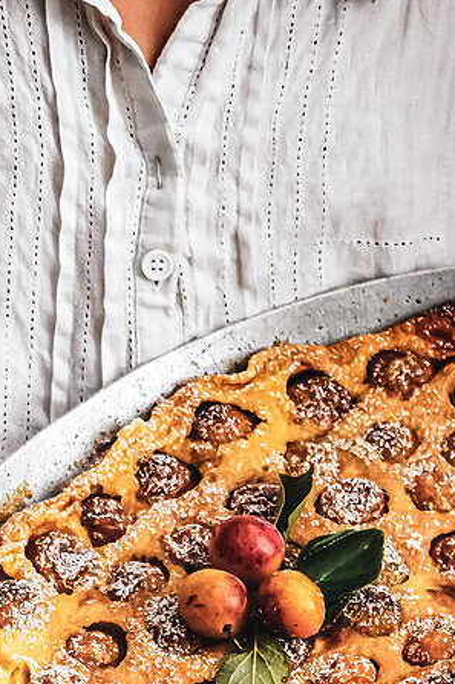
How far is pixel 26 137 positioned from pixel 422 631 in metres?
0.34

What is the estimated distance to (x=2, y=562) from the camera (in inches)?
32.1

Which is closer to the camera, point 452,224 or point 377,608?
point 377,608

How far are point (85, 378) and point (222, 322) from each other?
8 cm

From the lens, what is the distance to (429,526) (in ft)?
2.80

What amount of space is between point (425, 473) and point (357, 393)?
0.20ft

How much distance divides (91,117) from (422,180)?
19 centimetres

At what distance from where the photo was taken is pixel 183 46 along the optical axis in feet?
2.99

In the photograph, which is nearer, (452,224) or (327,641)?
(327,641)

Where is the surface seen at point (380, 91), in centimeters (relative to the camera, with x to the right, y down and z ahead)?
(9, -14, 94)

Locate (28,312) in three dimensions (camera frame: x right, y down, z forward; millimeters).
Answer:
(-111, -16, 929)

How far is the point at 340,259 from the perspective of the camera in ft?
3.11

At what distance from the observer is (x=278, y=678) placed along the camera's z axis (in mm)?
783

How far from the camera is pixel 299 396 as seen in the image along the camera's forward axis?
895 millimetres

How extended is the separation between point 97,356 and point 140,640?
0.60 feet

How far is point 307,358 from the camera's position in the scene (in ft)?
2.96

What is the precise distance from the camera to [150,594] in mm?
824

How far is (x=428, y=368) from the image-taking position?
2.99 feet

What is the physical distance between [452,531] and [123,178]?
259 millimetres

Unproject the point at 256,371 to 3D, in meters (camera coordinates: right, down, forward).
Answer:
(0.02, 0.02, 0.90)
